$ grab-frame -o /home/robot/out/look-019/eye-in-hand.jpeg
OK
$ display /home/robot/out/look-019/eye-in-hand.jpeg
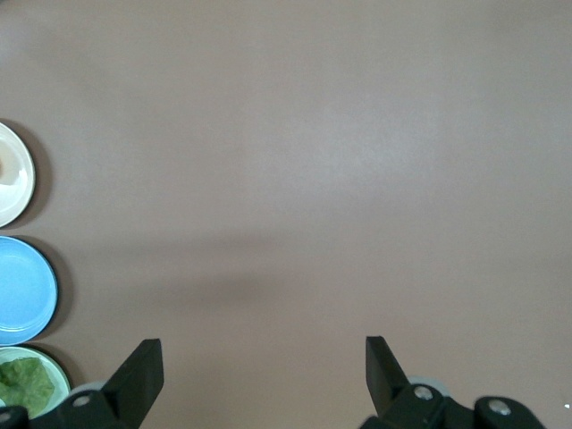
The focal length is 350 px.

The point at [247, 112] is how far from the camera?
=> 59.4 centimeters
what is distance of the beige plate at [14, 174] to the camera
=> 60.3 centimeters
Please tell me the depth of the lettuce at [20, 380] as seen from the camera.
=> 62.6 centimeters
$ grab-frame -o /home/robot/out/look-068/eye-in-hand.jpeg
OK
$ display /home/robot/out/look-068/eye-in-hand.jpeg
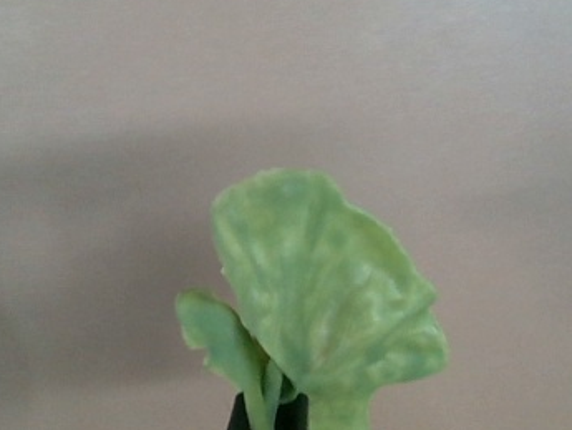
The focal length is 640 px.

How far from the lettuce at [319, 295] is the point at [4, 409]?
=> 32.0 centimeters
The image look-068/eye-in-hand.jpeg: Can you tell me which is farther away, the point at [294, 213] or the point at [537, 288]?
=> the point at [537, 288]
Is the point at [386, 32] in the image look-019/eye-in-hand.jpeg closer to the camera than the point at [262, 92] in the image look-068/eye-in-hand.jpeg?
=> no
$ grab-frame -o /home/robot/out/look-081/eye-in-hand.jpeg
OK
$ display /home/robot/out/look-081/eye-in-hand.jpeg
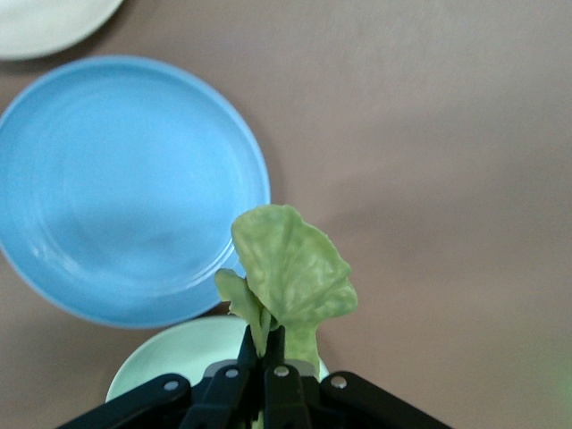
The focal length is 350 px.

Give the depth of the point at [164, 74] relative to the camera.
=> 23.2 centimeters
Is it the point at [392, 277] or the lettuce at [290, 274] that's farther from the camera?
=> the point at [392, 277]
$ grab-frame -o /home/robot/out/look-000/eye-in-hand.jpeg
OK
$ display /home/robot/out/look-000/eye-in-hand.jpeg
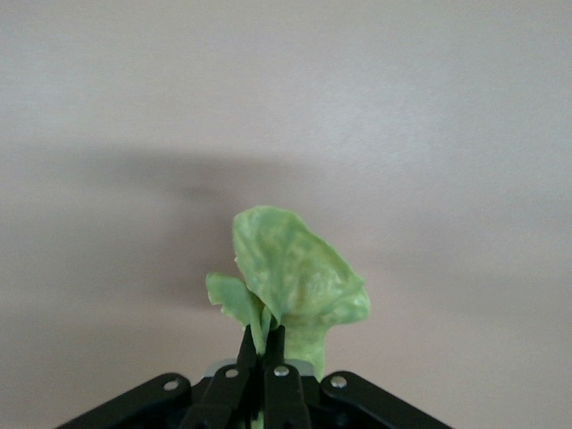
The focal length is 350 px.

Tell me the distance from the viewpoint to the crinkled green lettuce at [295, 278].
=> 15.0 centimeters
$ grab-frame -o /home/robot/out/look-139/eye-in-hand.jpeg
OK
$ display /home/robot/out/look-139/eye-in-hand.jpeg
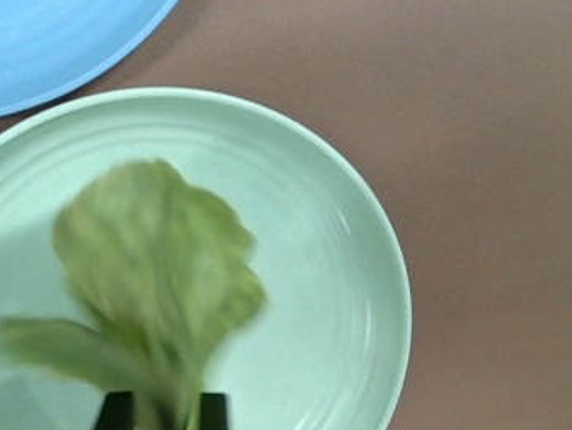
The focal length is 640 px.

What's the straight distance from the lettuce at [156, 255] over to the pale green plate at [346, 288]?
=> 10.5 centimeters
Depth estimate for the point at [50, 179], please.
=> 20.7 centimeters
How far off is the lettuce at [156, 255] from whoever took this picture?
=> 16.7 centimeters
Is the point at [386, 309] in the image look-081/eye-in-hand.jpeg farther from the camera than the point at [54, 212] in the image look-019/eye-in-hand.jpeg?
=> no
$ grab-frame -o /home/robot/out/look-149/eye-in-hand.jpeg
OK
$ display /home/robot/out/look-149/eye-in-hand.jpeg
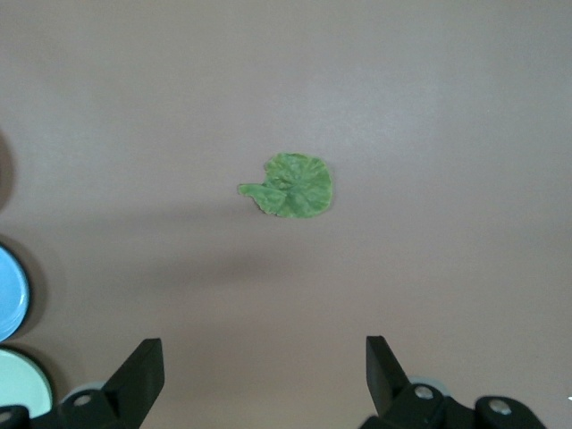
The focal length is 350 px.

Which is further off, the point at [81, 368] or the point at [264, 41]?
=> the point at [81, 368]
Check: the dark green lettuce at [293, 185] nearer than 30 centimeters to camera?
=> no
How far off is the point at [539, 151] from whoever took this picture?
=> 52.6 centimeters
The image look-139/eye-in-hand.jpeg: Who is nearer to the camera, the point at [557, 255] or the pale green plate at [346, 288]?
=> the pale green plate at [346, 288]
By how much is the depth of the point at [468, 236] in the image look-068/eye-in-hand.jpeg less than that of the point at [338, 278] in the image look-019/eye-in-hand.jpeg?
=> 25.9 centimeters
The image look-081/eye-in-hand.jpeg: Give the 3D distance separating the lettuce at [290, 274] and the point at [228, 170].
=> 13.0 centimeters
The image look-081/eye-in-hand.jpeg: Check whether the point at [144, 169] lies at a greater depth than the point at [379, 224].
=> no
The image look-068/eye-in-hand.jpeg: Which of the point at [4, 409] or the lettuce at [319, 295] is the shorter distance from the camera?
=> the lettuce at [319, 295]
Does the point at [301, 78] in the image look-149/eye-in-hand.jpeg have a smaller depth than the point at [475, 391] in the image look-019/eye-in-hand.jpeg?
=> yes
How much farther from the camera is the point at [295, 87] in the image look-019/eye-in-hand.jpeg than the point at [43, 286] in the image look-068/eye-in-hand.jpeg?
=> 20.9 centimeters
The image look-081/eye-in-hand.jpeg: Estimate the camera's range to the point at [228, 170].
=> 26.1 centimeters
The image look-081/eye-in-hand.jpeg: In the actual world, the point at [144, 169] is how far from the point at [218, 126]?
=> 6.5 centimeters
